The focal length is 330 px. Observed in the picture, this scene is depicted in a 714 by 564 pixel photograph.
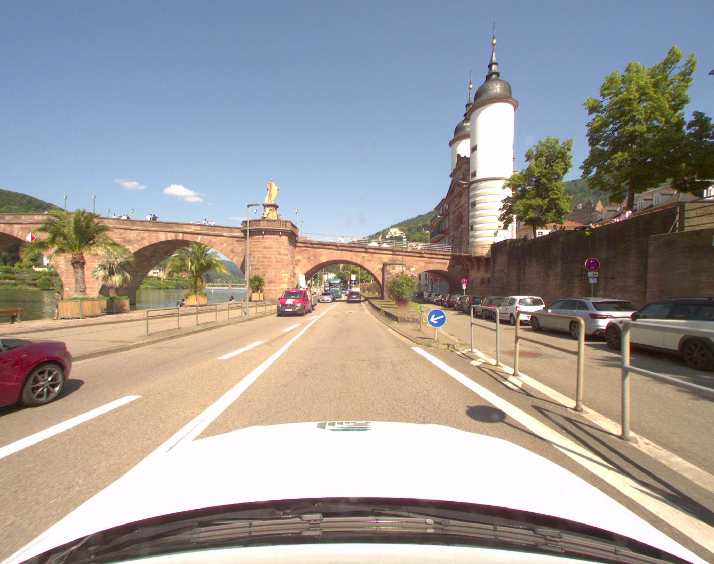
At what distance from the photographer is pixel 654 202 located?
175 feet

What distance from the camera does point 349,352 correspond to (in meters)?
8.63

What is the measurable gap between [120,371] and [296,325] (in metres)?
9.42

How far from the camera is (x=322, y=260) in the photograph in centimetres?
4333

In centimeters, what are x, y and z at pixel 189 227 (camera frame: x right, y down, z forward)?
(-2234, -704, 4280)

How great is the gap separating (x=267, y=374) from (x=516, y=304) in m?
14.2

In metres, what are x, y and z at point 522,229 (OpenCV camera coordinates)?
(33.03, -10.28, 69.29)

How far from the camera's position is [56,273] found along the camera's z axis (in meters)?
43.1

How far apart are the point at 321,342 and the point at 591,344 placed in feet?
26.9

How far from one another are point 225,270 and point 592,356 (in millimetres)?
25922

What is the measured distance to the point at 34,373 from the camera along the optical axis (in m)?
4.39

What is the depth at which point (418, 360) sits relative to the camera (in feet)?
25.0

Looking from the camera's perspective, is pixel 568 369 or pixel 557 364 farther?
pixel 557 364

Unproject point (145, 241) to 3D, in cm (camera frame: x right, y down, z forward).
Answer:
(-2875, -532, 4328)

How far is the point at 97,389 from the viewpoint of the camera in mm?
5325

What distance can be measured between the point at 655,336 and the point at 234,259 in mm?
42411

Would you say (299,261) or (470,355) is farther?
(299,261)

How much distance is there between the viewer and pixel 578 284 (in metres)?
17.2

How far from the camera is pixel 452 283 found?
48.3 metres

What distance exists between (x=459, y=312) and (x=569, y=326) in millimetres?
15131

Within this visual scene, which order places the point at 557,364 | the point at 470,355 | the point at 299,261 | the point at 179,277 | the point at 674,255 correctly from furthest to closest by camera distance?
1. the point at 299,261
2. the point at 179,277
3. the point at 674,255
4. the point at 470,355
5. the point at 557,364

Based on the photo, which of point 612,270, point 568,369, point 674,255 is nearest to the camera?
point 568,369

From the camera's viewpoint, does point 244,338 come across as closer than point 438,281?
Yes
